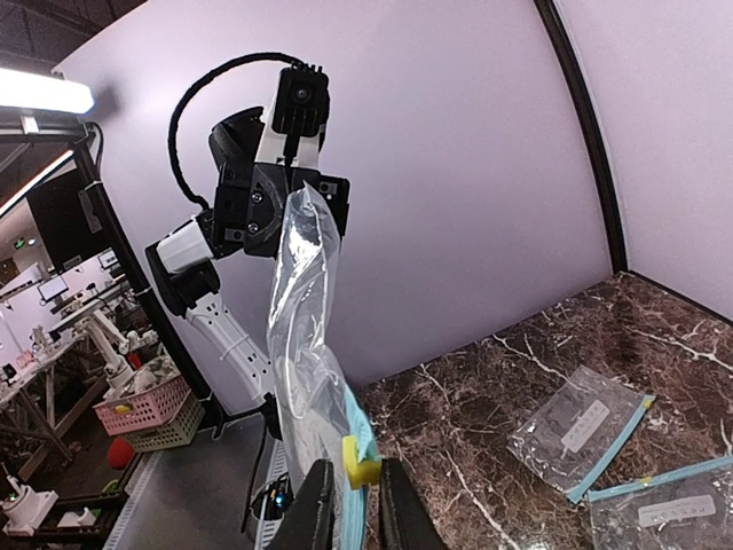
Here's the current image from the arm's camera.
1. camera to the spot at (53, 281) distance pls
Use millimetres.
3279 millimetres.
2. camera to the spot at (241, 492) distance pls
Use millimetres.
605 millimetres.
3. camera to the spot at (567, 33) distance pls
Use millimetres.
628 millimetres.
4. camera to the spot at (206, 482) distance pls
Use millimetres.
656 millimetres.
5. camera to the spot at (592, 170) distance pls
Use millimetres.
739 millimetres.
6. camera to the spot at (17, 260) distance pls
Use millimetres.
3125 millimetres.
